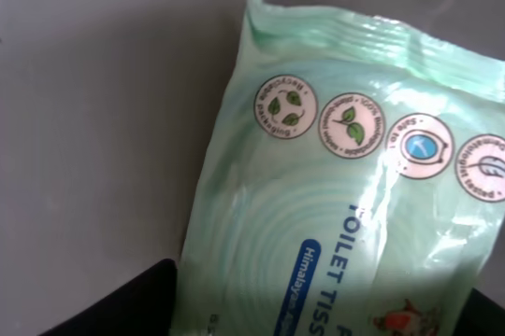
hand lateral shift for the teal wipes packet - 0.8 in to the right
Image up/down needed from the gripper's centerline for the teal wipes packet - up
